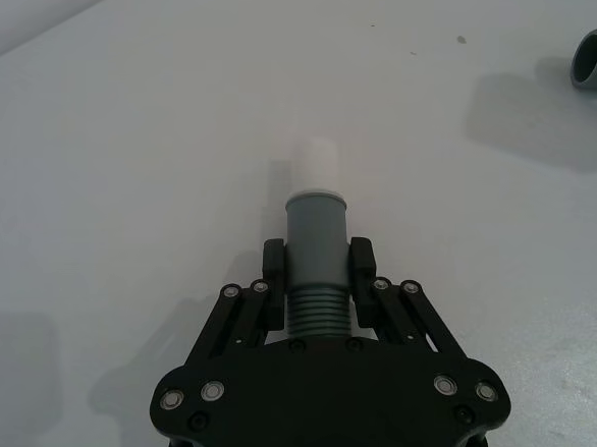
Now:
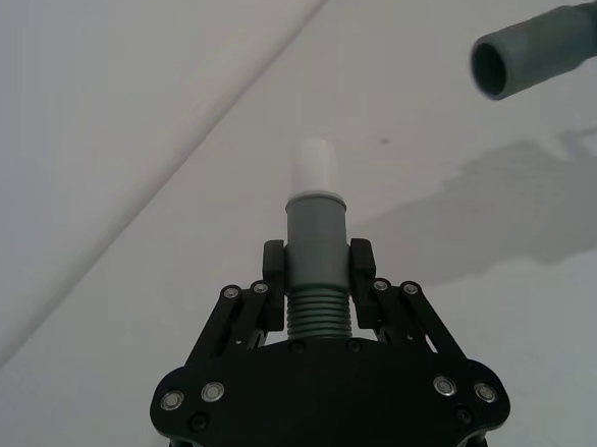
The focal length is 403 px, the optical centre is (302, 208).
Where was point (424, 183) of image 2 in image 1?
[479, 107]
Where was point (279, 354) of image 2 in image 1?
on the gripper
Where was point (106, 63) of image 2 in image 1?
out of view
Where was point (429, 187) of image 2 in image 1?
[484, 114]
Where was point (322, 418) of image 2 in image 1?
on the gripper
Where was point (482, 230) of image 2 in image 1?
[541, 189]
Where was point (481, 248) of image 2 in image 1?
[535, 212]
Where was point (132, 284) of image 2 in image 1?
[44, 124]
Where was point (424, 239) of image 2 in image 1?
[463, 179]
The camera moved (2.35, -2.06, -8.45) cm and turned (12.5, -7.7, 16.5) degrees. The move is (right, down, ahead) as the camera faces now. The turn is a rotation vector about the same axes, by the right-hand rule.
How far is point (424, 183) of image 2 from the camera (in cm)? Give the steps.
In image 1: (479, 107)
Lens distortion: small
Corrected for the turn = (479, 107) rotated by (-12.5, 7.7, -16.5) degrees = (512, 138)
Parallax in x = 512 - 424 = 88 px
Pixels from centre = 512 - 302 = 210 px
Depth = (focal length * move right - pixels from centre * move ahead) / parallax = (403 * 2.35 - 210 * (-8.45)) / 88 = (947.05 - (-1774.5)) / 88 = 2721.55 / 88 = 30.9 cm
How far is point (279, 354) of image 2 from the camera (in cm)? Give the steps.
In image 1: it moves with the camera, so can't triangulate
Depth ≈ 11.1 cm
